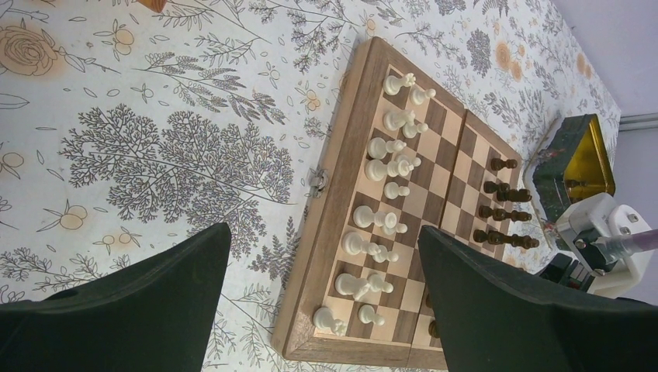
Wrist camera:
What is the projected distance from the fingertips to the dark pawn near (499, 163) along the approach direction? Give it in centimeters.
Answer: 20.5
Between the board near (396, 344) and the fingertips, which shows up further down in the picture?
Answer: the board near (396, 344)
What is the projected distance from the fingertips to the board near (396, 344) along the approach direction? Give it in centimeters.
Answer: 1.0
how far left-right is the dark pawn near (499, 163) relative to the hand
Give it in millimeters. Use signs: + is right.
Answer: 209
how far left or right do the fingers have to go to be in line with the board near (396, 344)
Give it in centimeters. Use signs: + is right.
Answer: 6.6
